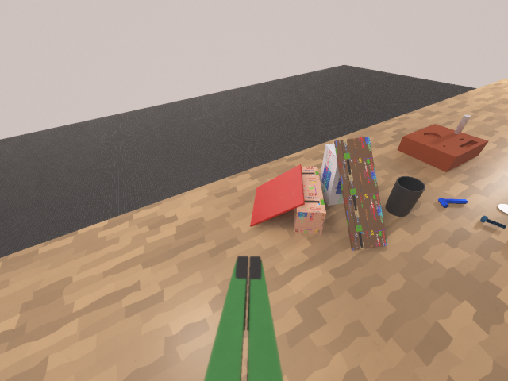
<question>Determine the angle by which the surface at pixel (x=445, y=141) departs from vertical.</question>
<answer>90°</answer>
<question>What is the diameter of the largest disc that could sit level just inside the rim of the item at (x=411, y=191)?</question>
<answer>4 centimetres</answer>
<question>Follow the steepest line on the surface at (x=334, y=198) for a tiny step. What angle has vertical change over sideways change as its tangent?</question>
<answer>90°</answer>
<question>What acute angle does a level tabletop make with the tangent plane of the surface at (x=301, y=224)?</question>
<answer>90°</answer>
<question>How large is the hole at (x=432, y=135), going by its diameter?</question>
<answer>3 centimetres</answer>
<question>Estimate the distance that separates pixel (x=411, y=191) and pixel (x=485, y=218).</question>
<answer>13 centimetres</answer>
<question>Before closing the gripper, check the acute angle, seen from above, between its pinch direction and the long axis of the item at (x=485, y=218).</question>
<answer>44°</answer>
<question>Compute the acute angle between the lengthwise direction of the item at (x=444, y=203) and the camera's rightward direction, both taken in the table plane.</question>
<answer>7°</answer>
